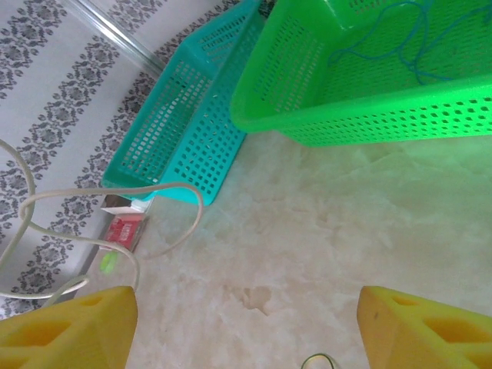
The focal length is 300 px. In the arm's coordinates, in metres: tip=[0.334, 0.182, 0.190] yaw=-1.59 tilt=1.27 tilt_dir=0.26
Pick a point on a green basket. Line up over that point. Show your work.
Green basket: at (354, 100)
Spot straight below the gripper: below the image
Gap right in the image ≈ 0.039 m
Gap up in the image ≈ 0.155 m
Image right, in the arm's axes = (cos(yaw), sin(yaw)) = (cos(-1.59), sin(-1.59)) = (-0.019, -1.000)
Image up, in the arm's axes = (-sin(yaw), cos(yaw)) = (1.000, -0.019)
Move = gap right × image right + gap up × image up = 0.039 × (-0.019, -1.000) + 0.155 × (1.000, -0.019) = (0.154, -0.042) m
New position = tip + move = (0.334, 0.182) + (0.154, -0.042) = (0.488, 0.140) m
Length of the move = √(0.154² + (-0.042)²) = 0.160 m
Lined up before moving (within 0.02 m)? 0.160 ≥ 0.02, so no
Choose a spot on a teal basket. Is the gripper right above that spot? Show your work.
Teal basket: at (187, 134)
Spot straight below the gripper: below the image
Gap right in the image ≈ -0.159 m
Gap up in the image ≈ 0.269 m
Image right, in the arm's axes = (cos(yaw), sin(yaw)) = (cos(-1.59), sin(-1.59)) = (-0.019, -1.000)
Image up, in the arm's axes = (-sin(yaw), cos(yaw)) = (1.000, -0.019)
Move = gap right × image right + gap up × image up = -0.159 × (-0.019, -1.000) + 0.269 × (1.000, -0.019) = (0.272, 0.154) m
New position = tip + move = (0.334, 0.182) + (0.272, 0.154) = (0.606, 0.336) m
Length of the move = √(0.272² + 0.154²) = 0.313 m
Lined up (within 0.02 m)? 0.313 ≥ 0.02, so no
